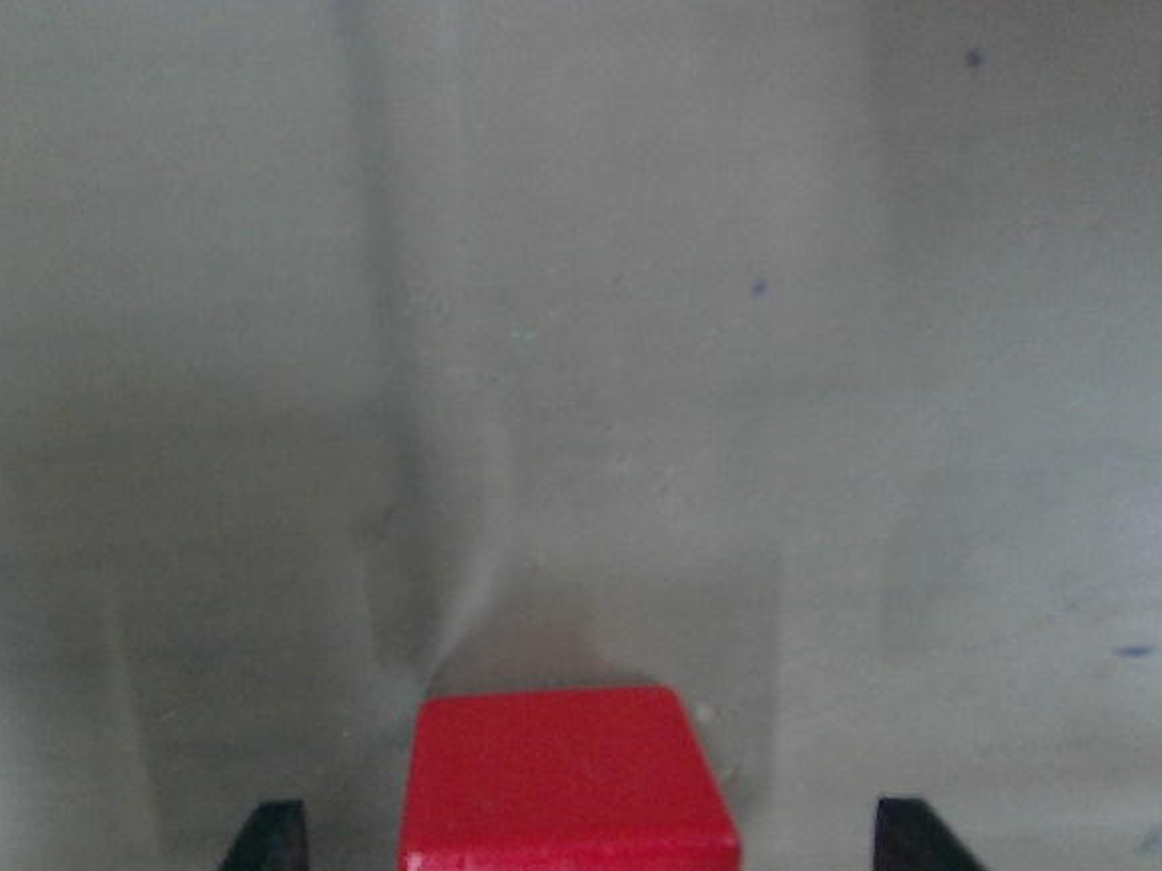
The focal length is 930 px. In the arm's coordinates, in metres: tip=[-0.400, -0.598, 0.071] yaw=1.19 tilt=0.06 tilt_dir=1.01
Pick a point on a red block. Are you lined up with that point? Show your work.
Red block: pixel (570, 837)
Going straight down, the gripper lands at: (596, 816)
Gap right in the image ≈ -0.004 m
Gap up in the image ≈ -0.003 m
Image right, in the arm's axes = (cos(yaw), sin(yaw)) = (cos(1.19), sin(1.19)) = (0.372, 0.928)
Image up, in the arm's axes = (-sin(yaw), cos(yaw)) = (-0.928, 0.372)
Move = gap right × image right + gap up × image up = -0.004 × (0.372, 0.928) + (-0.003) × (-0.928, 0.372) = (0.001, -0.005) m
Target = tip + move = (-0.400, -0.598) + (0.001, -0.005) = (-0.399, -0.603) m
Distance to move = √(0.001² + (-0.005)²) = 0.005 m
Lined up (within 0.02 m)? 0.005 < 0.02, so yes
